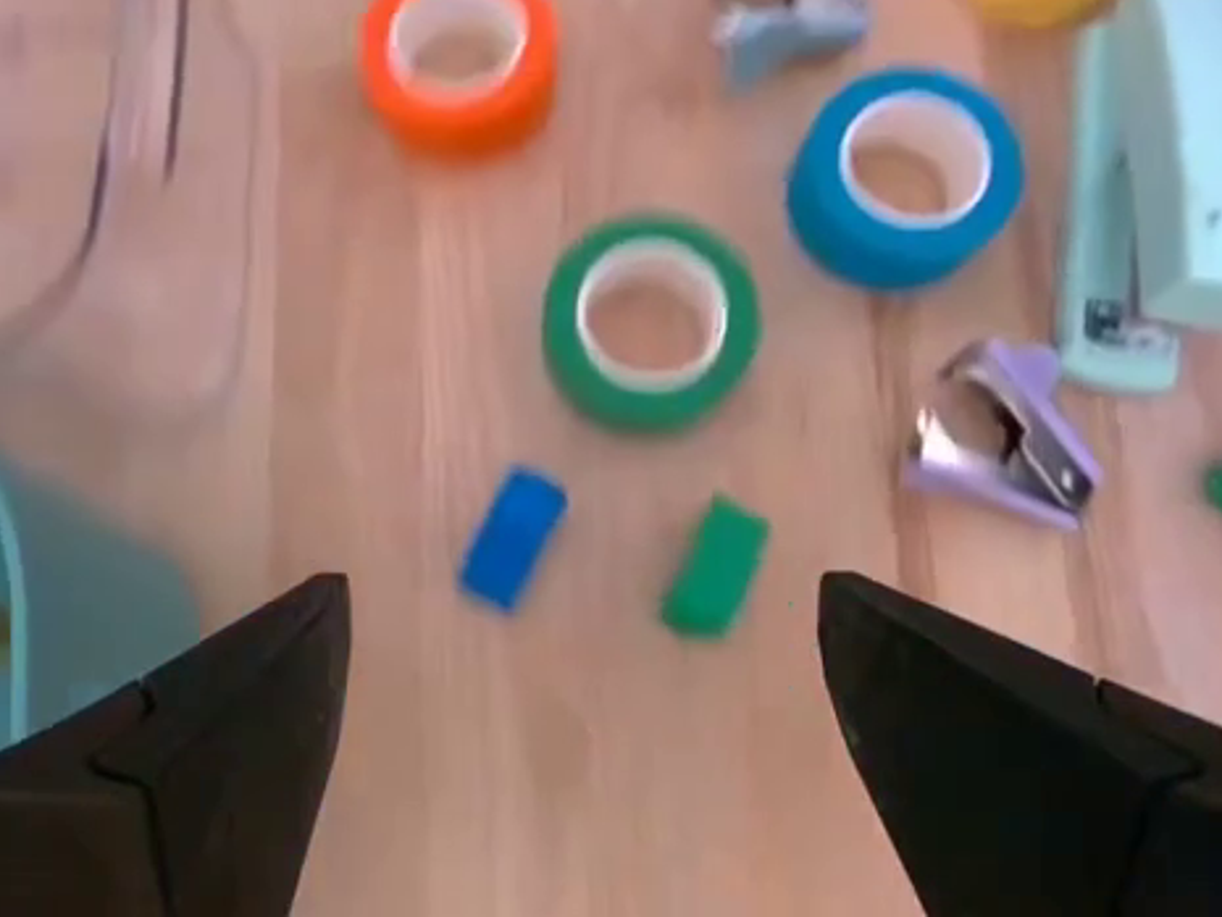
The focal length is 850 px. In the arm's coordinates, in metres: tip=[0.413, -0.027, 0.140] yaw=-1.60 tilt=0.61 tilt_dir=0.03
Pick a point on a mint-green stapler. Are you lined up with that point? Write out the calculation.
Mint-green stapler: at (1165, 172)
Going straight down, the gripper lands at: (557, 647)
Error right in the picture: about 0.162 m
Error up in the picture: about 0.119 m
Picture right, in the arm's axes = (cos(yaw), sin(yaw)) = (cos(-1.60), sin(-1.60)) = (-0.029, -1.000)
Picture up, in the arm's axes = (-sin(yaw), cos(yaw)) = (1.000, -0.029)
Move = error right * picture right + error up * picture up = 0.162 * (-0.029, -1.000) + 0.119 * (1.000, -0.029) = (0.114, -0.165) m
New position = tip + move = (0.413, -0.027) + (0.114, -0.165) = (0.527, -0.192) m
Distance to move = sqrt(0.114^2 + (-0.165)^2) = 0.201 m
Lined up (within 0.02 m)? 0.201 >= 0.02, so no
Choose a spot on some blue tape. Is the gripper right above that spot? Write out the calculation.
Blue tape: at (902, 174)
Going straight down, the gripper lands at: (557, 647)
Error right in the picture: about 0.109 m
Error up in the picture: about 0.140 m
Picture right, in the arm's axes = (cos(yaw), sin(yaw)) = (cos(-1.60), sin(-1.60)) = (-0.029, -1.000)
Picture up, in the arm's axes = (-sin(yaw), cos(yaw)) = (1.000, -0.029)
Move = error right * picture right + error up * picture up = 0.109 * (-0.029, -1.000) + 0.140 * (1.000, -0.029) = (0.137, -0.113) m
New position = tip + move = (0.413, -0.027) + (0.137, -0.113) = (0.550, -0.140) m
Distance to move = sqrt(0.137^2 + (-0.113)^2) = 0.178 m
Lined up (within 0.02 m)? 0.178 >= 0.02, so no
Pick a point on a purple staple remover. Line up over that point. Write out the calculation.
Purple staple remover: at (999, 432)
Going straight down, the gripper lands at: (557, 647)
Error right in the picture: about 0.126 m
Error up in the picture: about 0.058 m
Picture right, in the arm's axes = (cos(yaw), sin(yaw)) = (cos(-1.60), sin(-1.60)) = (-0.029, -1.000)
Picture up, in the arm's axes = (-sin(yaw), cos(yaw)) = (1.000, -0.029)
Move = error right * picture right + error up * picture up = 0.126 * (-0.029, -1.000) + 0.058 * (1.000, -0.029) = (0.054, -0.128) m
New position = tip + move = (0.413, -0.027) + (0.054, -0.128) = (0.467, -0.155) m
Distance to move = sqrt(0.054^2 + (-0.128)^2) = 0.139 m
Lined up to begin with (within 0.02 m)? 0.139 >= 0.02, so no
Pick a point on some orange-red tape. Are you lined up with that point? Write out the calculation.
Orange-red tape: at (461, 53)
Going straight down, the gripper lands at: (557, 647)
Error right in the picture: about -0.027 m
Error up in the picture: about 0.178 m
Picture right, in the arm's axes = (cos(yaw), sin(yaw)) = (cos(-1.60), sin(-1.60)) = (-0.029, -1.000)
Picture up, in the arm's axes = (-sin(yaw), cos(yaw)) = (1.000, -0.029)
Move = error right * picture right + error up * picture up = -0.027 * (-0.029, -1.000) + 0.178 * (1.000, -0.029) = (0.179, 0.022) m
New position = tip + move = (0.413, -0.027) + (0.179, 0.022) = (0.592, -0.005) m
Distance to move = sqrt(0.179^2 + 0.022^2) = 0.180 m
Lined up (within 0.02 m)? 0.180 >= 0.02, so no
